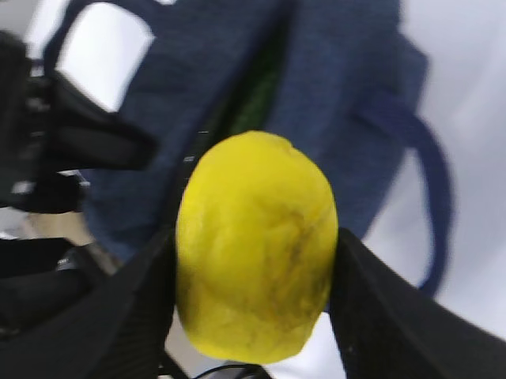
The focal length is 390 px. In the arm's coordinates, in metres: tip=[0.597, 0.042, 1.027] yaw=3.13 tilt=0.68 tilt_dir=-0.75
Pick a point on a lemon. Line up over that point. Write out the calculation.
Lemon: pixel (254, 269)
Where the gripper would land: (250, 256)
Offset right in the picture ≈ 0.012 m
Offset up in the picture ≈ 0.001 m
Picture right, in the arm's axes = (cos(yaw), sin(yaw)) = (cos(3.13), sin(3.13)) = (-1.000, 0.012)
Picture up, in the arm's axes = (-sin(yaw), cos(yaw)) = (-0.012, -1.000)
Move = offset right × picture right + offset up × picture up = 0.012 × (-1.000, 0.012) + 0.001 × (-0.012, -1.000) = (-0.012, -0.001) m
Target = tip + move = (0.597, 0.042) + (-0.012, -0.001) = (0.585, 0.041) m
Distance to move = √((-0.012)² + (-0.001)²) = 0.012 m
Lined up before the move (within 0.02 m)? 0.012 < 0.02, so yes
